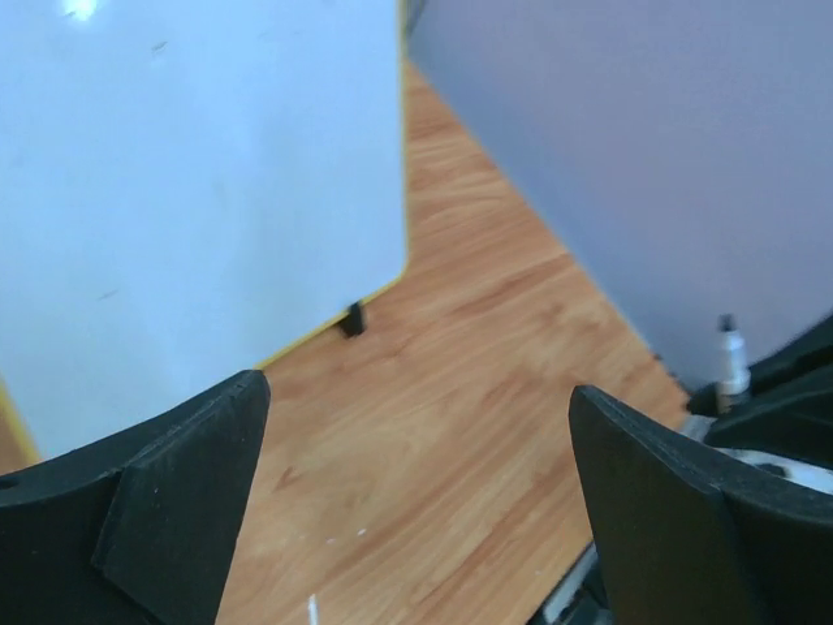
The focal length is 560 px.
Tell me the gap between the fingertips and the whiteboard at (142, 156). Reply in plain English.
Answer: 249 millimeters away.
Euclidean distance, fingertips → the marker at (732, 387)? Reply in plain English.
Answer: About 158 millimeters from the marker at (732, 387).
